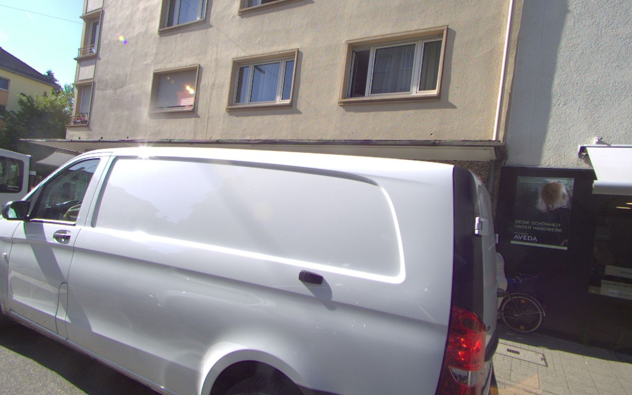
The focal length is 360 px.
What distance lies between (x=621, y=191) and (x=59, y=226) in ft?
19.9

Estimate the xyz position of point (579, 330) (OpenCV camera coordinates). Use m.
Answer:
(4.37, 2.13, 6.02)

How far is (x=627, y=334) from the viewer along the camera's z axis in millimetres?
5751

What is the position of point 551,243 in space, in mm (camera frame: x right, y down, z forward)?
(4088, 783, 6362)

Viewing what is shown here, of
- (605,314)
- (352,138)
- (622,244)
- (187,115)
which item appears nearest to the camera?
(605,314)

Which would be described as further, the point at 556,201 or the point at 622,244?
the point at 622,244

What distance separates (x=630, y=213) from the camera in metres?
12.8

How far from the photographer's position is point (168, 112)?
11848 millimetres

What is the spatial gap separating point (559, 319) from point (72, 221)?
23.5 feet

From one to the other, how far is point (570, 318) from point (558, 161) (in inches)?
103

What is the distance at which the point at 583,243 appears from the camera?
6.14 metres

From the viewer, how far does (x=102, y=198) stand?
2.74 m

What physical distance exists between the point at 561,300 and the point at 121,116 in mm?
14156

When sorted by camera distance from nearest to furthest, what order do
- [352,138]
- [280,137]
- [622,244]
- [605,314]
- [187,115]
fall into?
1. [605,314]
2. [352,138]
3. [280,137]
4. [187,115]
5. [622,244]

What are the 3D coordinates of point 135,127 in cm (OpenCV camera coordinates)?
(-641, -237, 1272)

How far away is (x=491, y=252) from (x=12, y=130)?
4418 centimetres

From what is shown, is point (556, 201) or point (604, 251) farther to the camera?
point (604, 251)

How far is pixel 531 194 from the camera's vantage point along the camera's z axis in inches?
260

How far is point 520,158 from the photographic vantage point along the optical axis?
6758 mm

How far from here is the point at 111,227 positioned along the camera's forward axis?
2589 mm

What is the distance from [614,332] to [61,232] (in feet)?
24.9

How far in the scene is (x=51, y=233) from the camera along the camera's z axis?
2892 mm

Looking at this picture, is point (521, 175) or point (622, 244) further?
point (622, 244)
